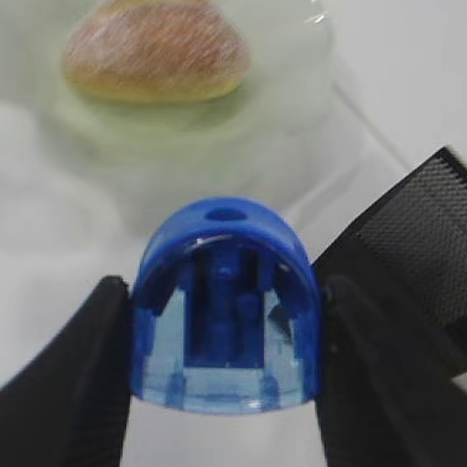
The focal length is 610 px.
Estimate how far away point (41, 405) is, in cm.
7.5
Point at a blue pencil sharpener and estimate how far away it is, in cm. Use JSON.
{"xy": [226, 289], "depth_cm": 11.0}
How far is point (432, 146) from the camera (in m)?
0.407
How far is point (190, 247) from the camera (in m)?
0.106
